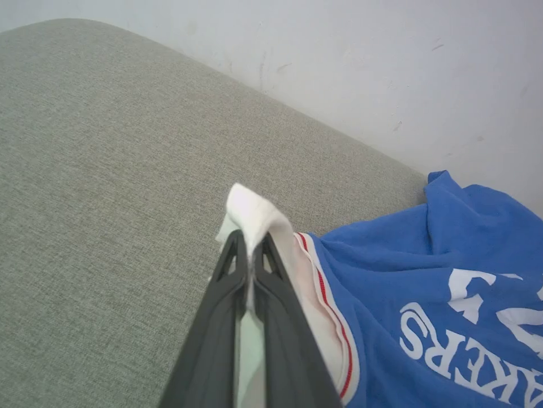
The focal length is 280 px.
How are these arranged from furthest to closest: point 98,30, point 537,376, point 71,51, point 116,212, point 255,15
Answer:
1. point 255,15
2. point 98,30
3. point 71,51
4. point 537,376
5. point 116,212

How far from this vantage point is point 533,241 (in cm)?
28.1

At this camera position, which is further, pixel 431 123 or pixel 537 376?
pixel 431 123

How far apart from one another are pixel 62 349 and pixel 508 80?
1.931 ft

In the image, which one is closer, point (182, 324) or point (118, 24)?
point (182, 324)

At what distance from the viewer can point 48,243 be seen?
6.65 inches

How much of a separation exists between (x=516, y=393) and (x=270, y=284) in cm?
25.4

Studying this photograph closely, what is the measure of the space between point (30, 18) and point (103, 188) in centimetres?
68.4

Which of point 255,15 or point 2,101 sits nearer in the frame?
point 2,101

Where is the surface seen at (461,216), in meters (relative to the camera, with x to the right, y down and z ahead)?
(0.190, 0.013, 0.287)

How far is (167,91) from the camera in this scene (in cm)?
30.6

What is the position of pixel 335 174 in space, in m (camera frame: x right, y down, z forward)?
(0.069, -0.032, 0.307)

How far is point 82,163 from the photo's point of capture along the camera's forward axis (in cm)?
20.9

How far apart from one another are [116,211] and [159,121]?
112mm

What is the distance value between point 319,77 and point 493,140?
0.309m

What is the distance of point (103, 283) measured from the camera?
0.166 metres

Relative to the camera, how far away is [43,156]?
0.202 m

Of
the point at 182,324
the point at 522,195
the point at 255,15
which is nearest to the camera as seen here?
the point at 182,324

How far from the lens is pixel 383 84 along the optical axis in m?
0.465

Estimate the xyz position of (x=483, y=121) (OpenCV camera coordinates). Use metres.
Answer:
(0.343, -0.133, 0.456)

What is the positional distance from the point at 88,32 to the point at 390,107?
18.59 inches

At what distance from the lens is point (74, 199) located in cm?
19.0

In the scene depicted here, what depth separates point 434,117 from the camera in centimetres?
47.5
